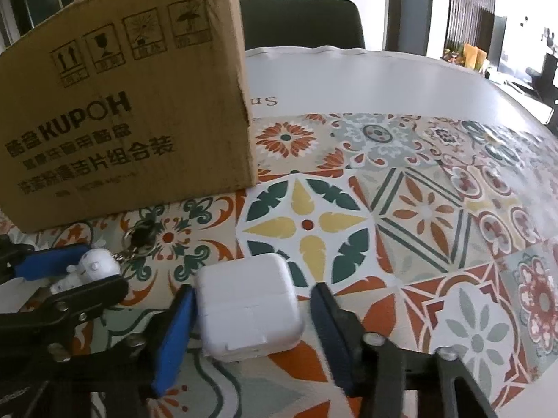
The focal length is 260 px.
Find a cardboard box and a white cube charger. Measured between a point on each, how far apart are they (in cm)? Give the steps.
Cardboard box: at (118, 106), depth: about 11.5 cm
White cube charger: at (247, 302), depth: about 10.5 cm
Difference in the image plane: about 11.7 cm
Depth difference = 11.5 - 10.5 = 1.0 cm
Distance = sqrt(difference in the image plane^2 + depth difference^2) = sqrt(11.7^2 + 1.0^2) = 11.7 cm
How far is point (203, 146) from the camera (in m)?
0.147
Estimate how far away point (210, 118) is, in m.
0.133
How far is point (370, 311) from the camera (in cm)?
12.2
